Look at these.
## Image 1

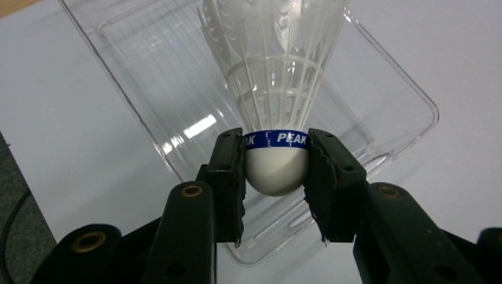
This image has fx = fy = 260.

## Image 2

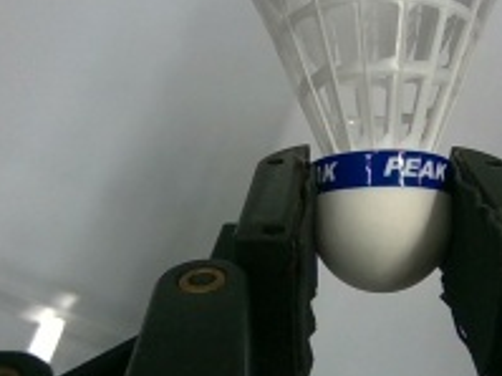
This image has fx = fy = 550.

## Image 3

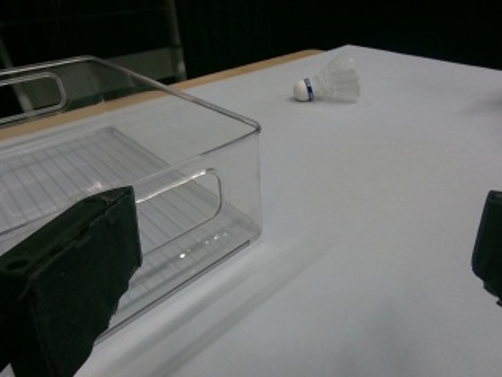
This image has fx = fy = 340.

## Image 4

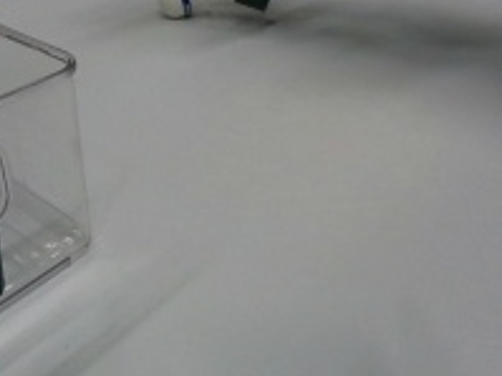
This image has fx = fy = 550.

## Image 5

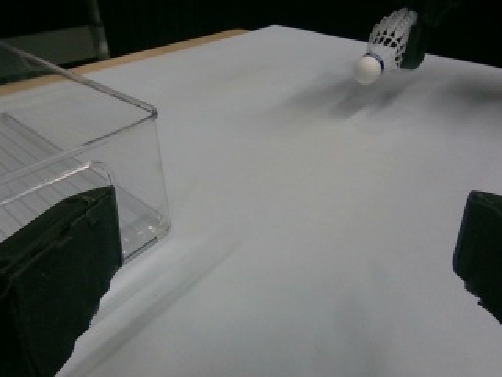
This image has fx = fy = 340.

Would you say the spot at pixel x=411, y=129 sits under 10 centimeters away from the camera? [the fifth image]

nope

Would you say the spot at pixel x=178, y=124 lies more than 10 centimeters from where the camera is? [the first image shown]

yep

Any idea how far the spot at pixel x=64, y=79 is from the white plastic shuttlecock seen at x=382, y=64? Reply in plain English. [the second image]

Approximately 21.2 centimeters.

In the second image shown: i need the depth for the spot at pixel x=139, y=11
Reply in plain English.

Roughly 27.1 centimeters.

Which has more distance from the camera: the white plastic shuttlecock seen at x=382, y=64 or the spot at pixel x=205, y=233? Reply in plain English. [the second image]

That would be the spot at pixel x=205, y=233.

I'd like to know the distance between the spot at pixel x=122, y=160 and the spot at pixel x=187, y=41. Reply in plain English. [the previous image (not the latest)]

Roughly 15.6 centimeters in a straight line.

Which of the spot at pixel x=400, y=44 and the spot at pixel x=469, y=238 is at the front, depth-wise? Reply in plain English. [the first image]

That would be the spot at pixel x=469, y=238.

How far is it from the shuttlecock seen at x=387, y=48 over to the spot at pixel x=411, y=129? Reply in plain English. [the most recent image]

It comes to 8.4 centimeters.

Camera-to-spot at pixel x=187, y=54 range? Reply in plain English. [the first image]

Roughly 24.9 centimeters from the viewpoint.

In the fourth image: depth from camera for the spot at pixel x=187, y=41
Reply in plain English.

Around 38.9 centimeters.

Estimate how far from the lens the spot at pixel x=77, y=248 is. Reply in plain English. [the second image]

Its depth is about 24.7 centimeters.

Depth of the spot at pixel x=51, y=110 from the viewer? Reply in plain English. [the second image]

It's about 26.3 centimeters away.

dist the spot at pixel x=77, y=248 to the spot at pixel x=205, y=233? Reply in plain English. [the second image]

Straight line: 5.5 centimeters.

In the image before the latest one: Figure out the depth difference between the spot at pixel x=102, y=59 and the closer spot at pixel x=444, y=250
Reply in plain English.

Approximately 12.6 centimeters.

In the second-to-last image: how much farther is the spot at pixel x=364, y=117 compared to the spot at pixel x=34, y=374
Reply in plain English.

I'd say 14.9 centimeters.

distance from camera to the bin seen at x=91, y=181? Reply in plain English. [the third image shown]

It's about 29.9 centimeters away.

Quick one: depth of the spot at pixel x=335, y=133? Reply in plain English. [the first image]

I'd estimate 23.5 centimeters.

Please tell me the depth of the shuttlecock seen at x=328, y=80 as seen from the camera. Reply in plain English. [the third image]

It's roughly 44.0 centimeters from the lens.

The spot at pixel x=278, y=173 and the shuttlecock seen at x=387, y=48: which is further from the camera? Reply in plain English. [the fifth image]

The shuttlecock seen at x=387, y=48, I'd say.

